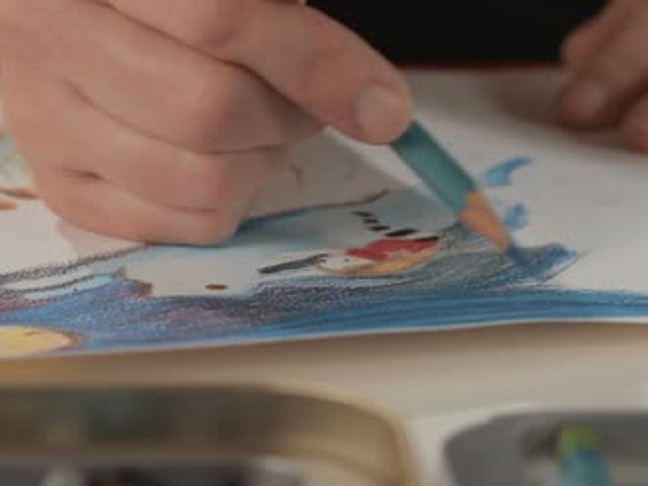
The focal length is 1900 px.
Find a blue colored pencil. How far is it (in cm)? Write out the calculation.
Location: (455, 188)
Edges: (403, 133), (527, 266)
Size in the image = sqrt((527 - 403)**2 + (266 - 133)**2) = 182 px
Real size ~ 4.8 cm
Distance from the camera = focal length * real size / size in the image = 1900 * 4.8 / 182 = 50.1 cm
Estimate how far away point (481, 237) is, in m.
0.509
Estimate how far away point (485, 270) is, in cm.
48.9
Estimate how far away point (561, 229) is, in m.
0.519
